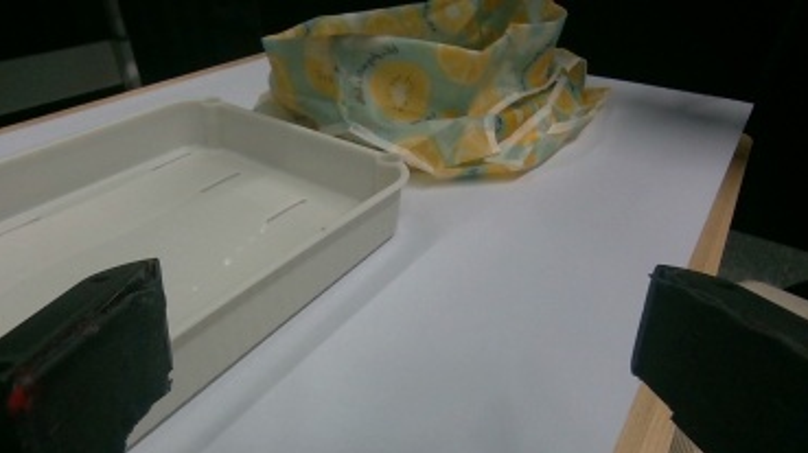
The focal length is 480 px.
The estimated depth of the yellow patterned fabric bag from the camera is 335mm.
